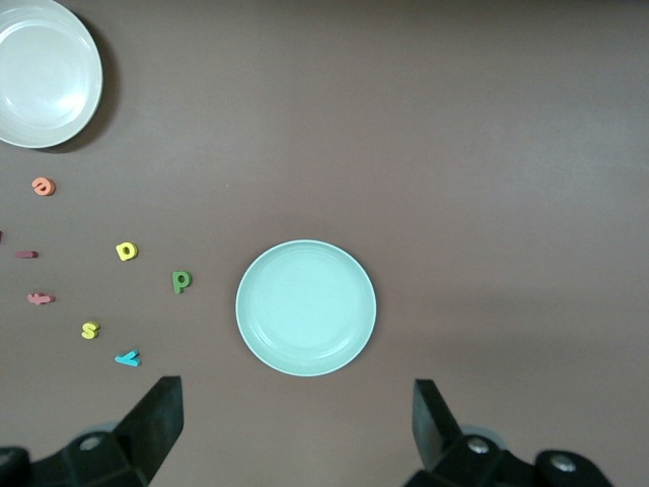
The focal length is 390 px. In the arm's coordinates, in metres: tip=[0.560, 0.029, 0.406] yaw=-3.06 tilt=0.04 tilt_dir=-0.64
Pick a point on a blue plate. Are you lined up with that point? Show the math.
Blue plate: at (305, 296)
Going straight down, the gripper lands at: (325, 262)
Gap right in the image ≈ -0.030 m
Gap up in the image ≈ -0.051 m
Image right, in the arm's axes = (cos(yaw), sin(yaw)) = (cos(-3.06), sin(-3.06)) = (-0.997, -0.082)
Image up, in the arm's axes = (-sin(yaw), cos(yaw)) = (0.082, -0.997)
Move = gap right × image right + gap up × image up = -0.030 × (-0.997, -0.082) + (-0.051) × (0.082, -0.997) = (0.026, 0.053) m
Target = tip + move = (0.560, 0.029) + (0.026, 0.053) = (0.586, 0.082) m
Length of the move = √(0.026² + 0.053²) = 0.059 m
Lined up (within 0.02 m)? 0.059 ≥ 0.02, so no
